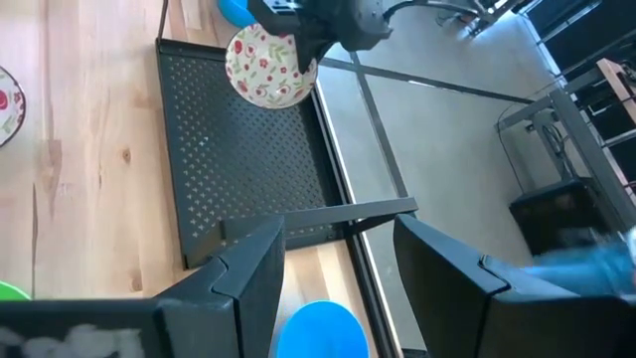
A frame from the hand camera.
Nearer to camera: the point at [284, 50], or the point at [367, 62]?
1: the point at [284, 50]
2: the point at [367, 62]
1
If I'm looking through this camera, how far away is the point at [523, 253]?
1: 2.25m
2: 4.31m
1
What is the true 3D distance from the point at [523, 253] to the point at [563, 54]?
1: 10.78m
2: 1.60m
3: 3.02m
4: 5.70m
3
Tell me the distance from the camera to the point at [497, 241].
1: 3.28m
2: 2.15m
2
